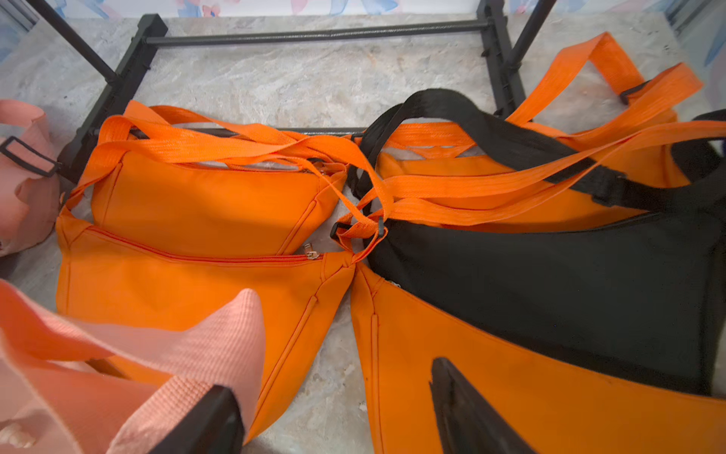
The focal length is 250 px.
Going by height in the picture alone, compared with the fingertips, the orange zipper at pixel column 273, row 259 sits higher.
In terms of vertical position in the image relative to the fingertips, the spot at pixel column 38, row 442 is further down.
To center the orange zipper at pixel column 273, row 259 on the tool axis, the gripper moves 7.3 centimetres to the left and 4.8 centimetres down.
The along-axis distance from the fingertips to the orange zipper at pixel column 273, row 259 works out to 14.4 centimetres.
